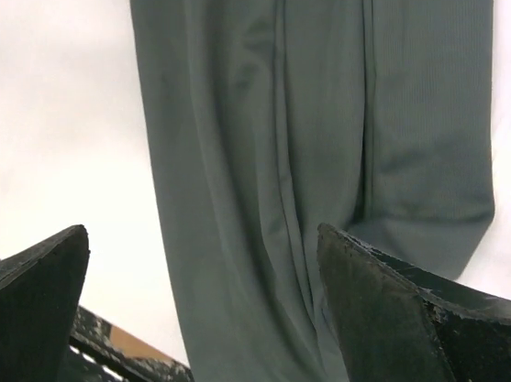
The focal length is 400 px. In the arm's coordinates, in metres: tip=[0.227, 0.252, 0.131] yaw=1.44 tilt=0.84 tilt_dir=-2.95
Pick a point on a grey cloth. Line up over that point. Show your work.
Grey cloth: at (314, 43)
Where the gripper would land: (261, 204)
Offset right in the image ≈ 0.031 m
Offset up in the image ≈ 0.099 m
Image right, in the arm's axes = (cos(yaw), sin(yaw)) = (cos(1.44), sin(1.44)) = (0.130, 0.991)
Image up, in the arm's axes = (-sin(yaw), cos(yaw)) = (-0.991, 0.130)
Move = offset right · image right + offset up · image up = 0.031 · (0.130, 0.991) + 0.099 · (-0.991, 0.130) = (-0.094, 0.044) m
New position = tip + move = (0.227, 0.252) + (-0.094, 0.044) = (0.133, 0.296) m
Distance to move = √((-0.094)² + 0.044²) = 0.104 m
Lined up to begin with (within 0.02 m)? 0.104 ≥ 0.02, so no
